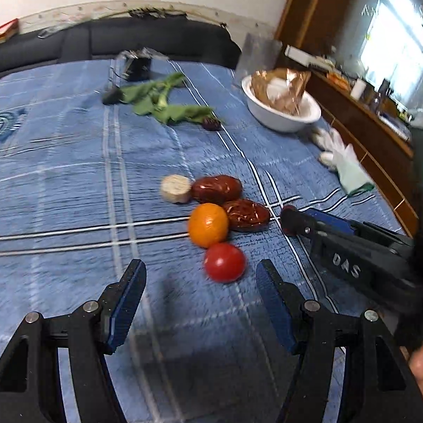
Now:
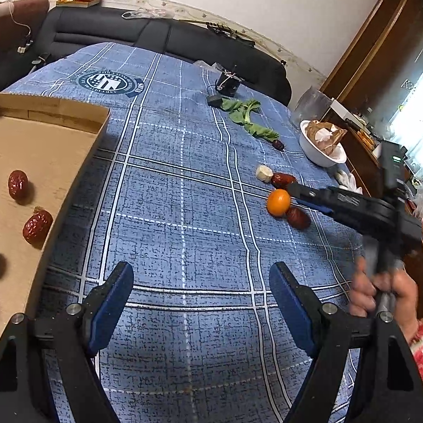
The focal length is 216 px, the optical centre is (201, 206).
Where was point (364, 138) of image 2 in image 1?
[337, 80]
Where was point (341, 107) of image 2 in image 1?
[300, 53]
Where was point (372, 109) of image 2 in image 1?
[336, 48]
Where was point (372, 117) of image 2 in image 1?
[339, 56]
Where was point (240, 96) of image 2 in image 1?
[159, 75]
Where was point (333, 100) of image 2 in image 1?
[289, 48]
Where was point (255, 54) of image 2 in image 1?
[190, 26]
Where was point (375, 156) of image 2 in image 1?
[356, 99]
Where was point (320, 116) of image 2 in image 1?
[270, 66]
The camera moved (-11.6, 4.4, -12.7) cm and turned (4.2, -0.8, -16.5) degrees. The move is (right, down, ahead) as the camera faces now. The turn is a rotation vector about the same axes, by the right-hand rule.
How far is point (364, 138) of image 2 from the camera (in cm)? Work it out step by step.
In image 1: (337, 80)
Lens distortion: too large to triangulate
Depth by eye ≈ 75.7 cm
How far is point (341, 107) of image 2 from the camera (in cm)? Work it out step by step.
In image 1: (300, 53)
Lens distortion: too large to triangulate
Depth by eye ≈ 89.6 cm
